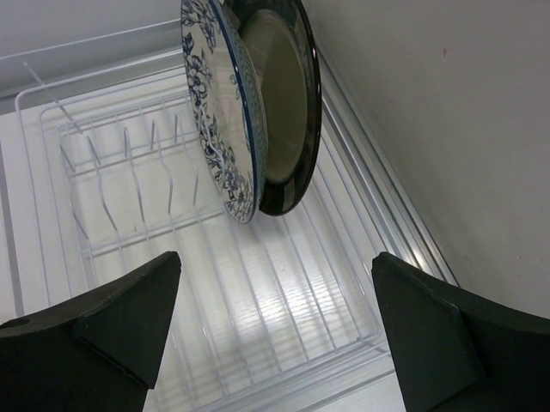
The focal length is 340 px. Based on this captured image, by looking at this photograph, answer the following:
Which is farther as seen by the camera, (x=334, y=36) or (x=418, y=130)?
(x=334, y=36)

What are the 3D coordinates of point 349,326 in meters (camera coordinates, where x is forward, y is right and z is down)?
(0.374, 0.075, 0.129)

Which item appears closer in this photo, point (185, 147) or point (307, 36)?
point (307, 36)

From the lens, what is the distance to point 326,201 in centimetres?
42.5

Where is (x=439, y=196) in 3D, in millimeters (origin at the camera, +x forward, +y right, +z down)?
(410, 193, -17)

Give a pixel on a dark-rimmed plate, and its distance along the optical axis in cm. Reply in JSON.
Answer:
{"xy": [288, 112], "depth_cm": 29.4}

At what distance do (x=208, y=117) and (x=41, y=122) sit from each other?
0.232 meters

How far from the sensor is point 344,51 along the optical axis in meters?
0.500

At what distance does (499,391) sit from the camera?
0.065 m

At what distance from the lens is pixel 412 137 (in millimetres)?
421

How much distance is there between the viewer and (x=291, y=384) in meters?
0.351

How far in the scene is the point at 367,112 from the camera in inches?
19.48

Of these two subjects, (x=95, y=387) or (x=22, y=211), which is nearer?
(x=95, y=387)

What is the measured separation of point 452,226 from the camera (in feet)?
1.330

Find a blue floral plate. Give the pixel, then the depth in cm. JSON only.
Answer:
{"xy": [216, 112], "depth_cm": 37.4}

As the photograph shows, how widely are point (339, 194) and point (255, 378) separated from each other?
0.771 ft

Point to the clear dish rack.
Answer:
(284, 284)

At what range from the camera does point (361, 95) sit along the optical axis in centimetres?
49.6

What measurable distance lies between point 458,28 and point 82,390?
0.372m

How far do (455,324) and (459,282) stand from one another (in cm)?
38.8
